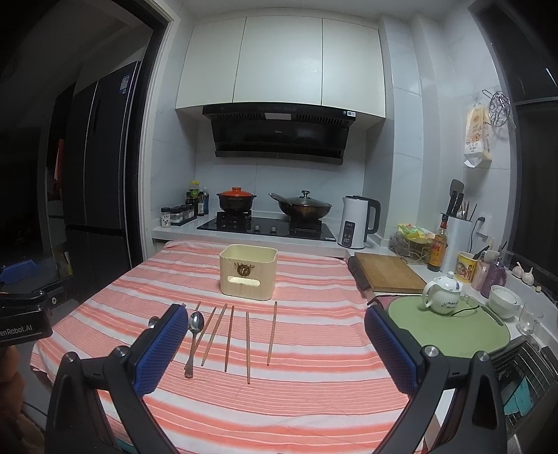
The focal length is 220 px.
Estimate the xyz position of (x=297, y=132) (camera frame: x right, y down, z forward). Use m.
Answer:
(0.140, -0.684, 1.226)

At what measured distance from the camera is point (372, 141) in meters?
1.214

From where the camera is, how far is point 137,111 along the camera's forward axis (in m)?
0.798

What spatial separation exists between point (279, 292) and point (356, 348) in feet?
1.032

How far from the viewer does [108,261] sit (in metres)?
1.073

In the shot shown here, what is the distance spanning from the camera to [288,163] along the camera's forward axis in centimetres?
145.2

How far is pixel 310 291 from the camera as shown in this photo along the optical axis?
0.690m

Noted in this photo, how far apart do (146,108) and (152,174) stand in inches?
14.57

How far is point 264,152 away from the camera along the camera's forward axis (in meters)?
1.362

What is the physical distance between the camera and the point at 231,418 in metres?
0.252

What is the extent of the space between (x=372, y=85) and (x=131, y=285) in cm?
151.9

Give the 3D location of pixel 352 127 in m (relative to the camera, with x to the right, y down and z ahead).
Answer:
(0.562, -0.823, 1.329)

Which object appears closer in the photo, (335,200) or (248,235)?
(248,235)

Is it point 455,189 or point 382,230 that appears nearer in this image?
point 455,189

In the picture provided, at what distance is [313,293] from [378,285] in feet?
0.691

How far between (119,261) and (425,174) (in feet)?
5.958

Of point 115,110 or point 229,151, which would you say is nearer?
point 115,110

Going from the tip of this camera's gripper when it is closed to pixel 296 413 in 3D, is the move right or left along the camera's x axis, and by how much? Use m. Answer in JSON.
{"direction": "right", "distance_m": 0.034}

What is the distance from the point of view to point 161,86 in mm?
827

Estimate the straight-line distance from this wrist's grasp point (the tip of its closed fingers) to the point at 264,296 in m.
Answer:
0.505

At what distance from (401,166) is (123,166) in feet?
4.888

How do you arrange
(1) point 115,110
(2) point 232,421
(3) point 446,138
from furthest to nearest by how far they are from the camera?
(1) point 115,110 > (3) point 446,138 > (2) point 232,421

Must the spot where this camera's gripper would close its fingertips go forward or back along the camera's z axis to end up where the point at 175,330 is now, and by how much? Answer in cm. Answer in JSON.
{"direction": "back", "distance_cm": 3.4}

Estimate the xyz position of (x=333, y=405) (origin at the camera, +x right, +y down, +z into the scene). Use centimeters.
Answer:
(10.2, 28.7, 28.4)

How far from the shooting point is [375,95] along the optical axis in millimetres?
923

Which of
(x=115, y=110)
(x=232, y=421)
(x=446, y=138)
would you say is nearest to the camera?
(x=232, y=421)

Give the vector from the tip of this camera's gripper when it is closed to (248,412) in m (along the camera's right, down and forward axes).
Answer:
(-0.045, 0.246, 0.138)
